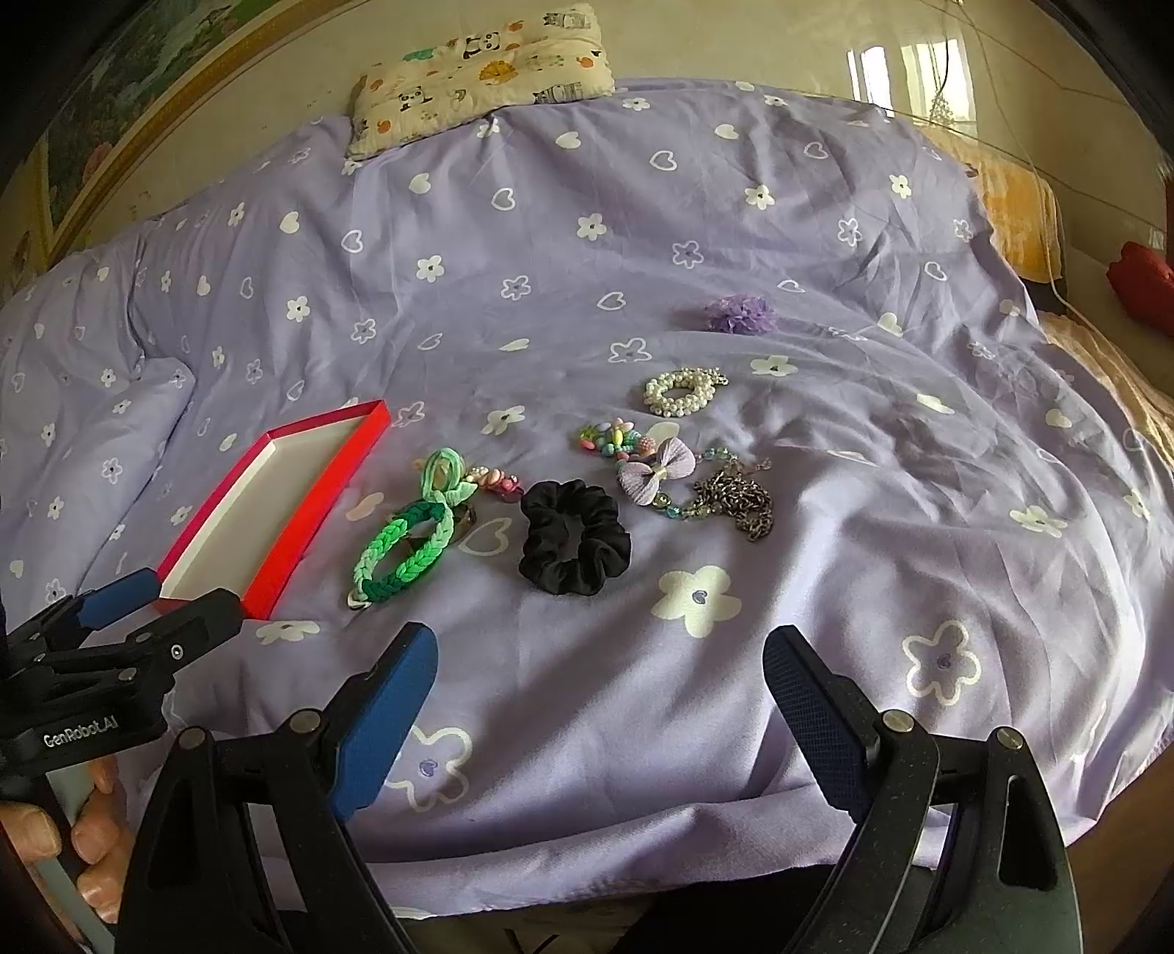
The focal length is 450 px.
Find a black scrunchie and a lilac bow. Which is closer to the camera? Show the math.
Black scrunchie: at (605, 548), depth ≈ 22.1 cm
Lilac bow: at (674, 461), depth ≈ 27.3 cm
Depths: 22.1 < 27.3
Closer: black scrunchie
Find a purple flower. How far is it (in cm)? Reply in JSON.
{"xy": [735, 312], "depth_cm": 42.6}
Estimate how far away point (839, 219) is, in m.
0.476
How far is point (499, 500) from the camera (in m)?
0.313
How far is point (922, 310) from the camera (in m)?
0.461
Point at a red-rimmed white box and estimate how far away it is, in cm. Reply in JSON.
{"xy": [263, 514], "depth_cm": 37.8}
